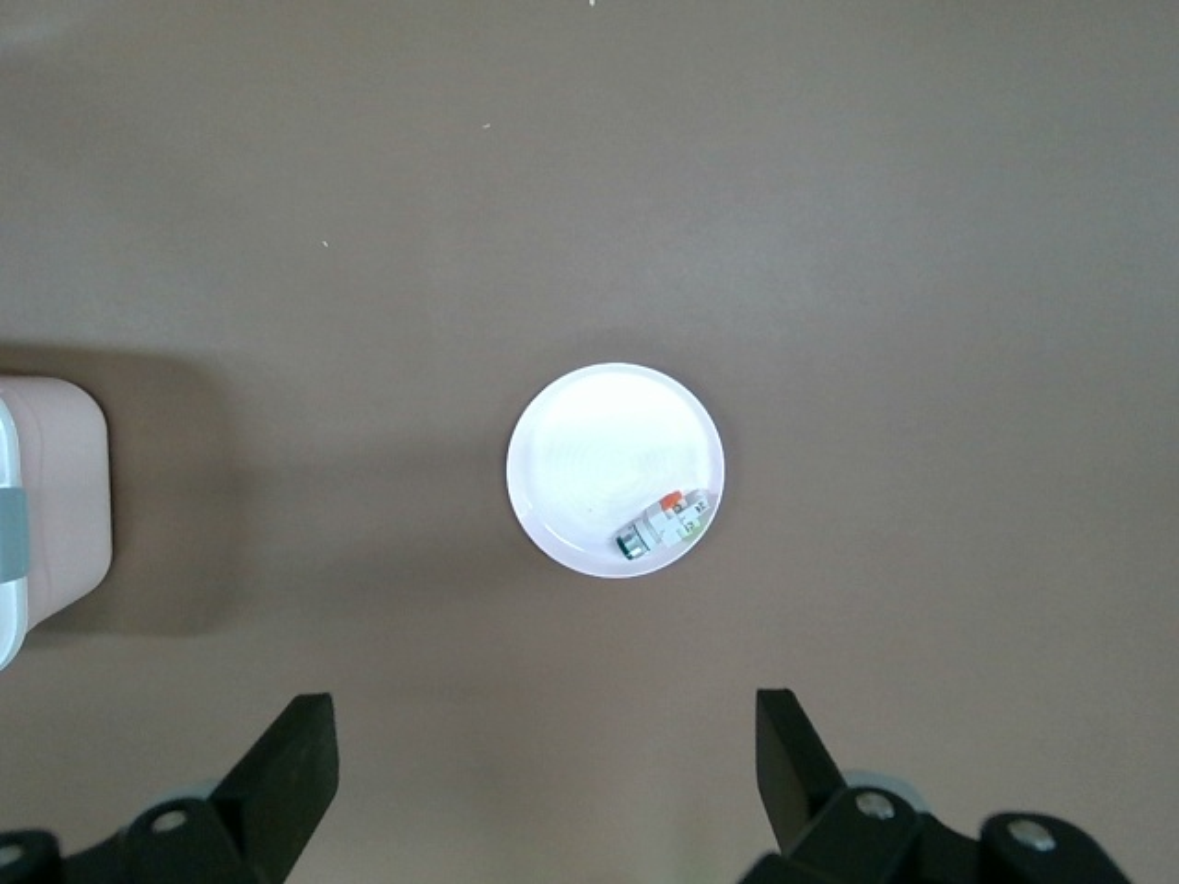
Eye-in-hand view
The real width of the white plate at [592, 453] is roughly 0.187 m.
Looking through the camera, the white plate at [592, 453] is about 0.616 m away.
